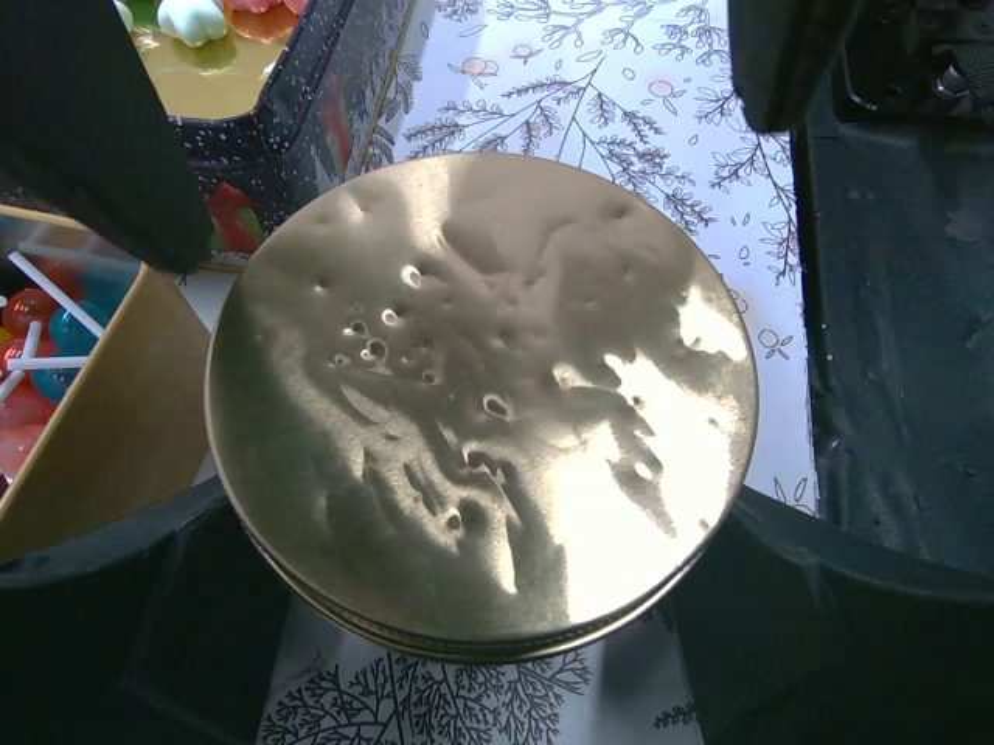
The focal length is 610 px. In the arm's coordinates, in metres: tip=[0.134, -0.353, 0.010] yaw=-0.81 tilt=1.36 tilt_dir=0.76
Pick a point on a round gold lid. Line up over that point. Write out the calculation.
Round gold lid: at (482, 371)
Where the gripper would land: (479, 451)
Error right in the image ≈ 0.000 m
Error up in the image ≈ -0.012 m (measured parallel to the ground, though from here the point appears above the landing spot)
Image right, in the arm's axes = (cos(yaw), sin(yaw)) = (cos(-0.81), sin(-0.81)) = (0.689, -0.724)
Image up, in the arm's axes = (-sin(yaw), cos(yaw)) = (0.724, 0.689)
Move = error right × image right + error up × image up = 0.000 × (0.689, -0.724) + (-0.012) × (0.724, 0.689) = (-0.009, -0.008) m
Goal = tip + move = (0.134, -0.353) + (-0.009, -0.008) = (0.125, -0.361) m
Length of the move = √((-0.009)² + (-0.008)²) = 0.012 m
Lined up before the move (within 0.02 m)? 0.012 < 0.02, so yes
